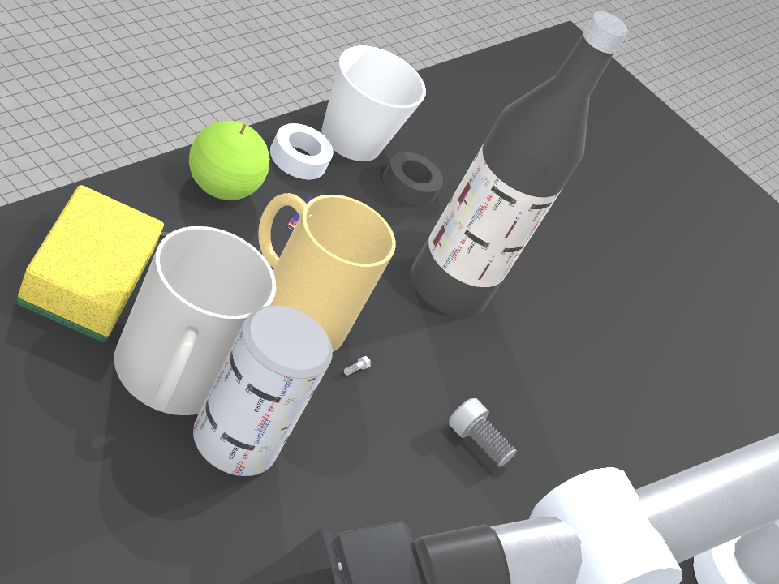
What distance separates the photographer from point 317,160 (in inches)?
52.26

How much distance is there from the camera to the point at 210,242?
1076 millimetres

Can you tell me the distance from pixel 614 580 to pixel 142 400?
389 millimetres

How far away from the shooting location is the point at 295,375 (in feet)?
3.234

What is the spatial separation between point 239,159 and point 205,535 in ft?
1.153

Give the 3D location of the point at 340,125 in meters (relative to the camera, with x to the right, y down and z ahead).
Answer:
(-0.046, -0.156, 1.357)

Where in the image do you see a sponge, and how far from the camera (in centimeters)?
(89, 264), 109.5 centimeters

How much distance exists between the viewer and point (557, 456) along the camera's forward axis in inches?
47.71

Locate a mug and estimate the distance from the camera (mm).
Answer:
(185,331), 1009 mm

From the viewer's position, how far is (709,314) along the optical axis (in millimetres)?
1440

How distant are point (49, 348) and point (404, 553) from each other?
0.342 meters

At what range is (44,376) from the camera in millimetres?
1054

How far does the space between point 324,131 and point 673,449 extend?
1.440ft

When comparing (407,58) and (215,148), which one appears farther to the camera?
(407,58)

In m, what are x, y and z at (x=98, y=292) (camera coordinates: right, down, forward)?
(-0.216, 0.000, 1.079)

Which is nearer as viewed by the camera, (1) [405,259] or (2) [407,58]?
(1) [405,259]

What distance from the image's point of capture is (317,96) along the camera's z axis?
2.658 metres

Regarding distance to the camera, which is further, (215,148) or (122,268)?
(215,148)

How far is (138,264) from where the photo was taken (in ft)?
3.661
